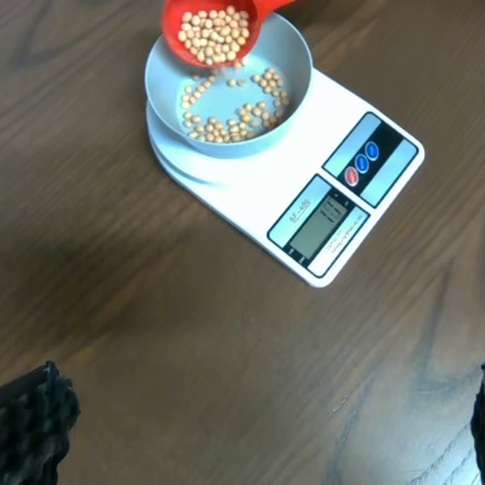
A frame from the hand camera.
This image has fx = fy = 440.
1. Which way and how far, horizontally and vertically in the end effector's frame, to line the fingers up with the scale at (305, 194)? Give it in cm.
right: 2.3, down: 4.7
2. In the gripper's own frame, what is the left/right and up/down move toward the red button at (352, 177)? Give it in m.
right: 0.062, down: 0.036
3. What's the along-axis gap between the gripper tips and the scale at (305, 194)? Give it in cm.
25.8
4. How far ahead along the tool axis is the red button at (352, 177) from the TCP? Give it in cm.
27.1
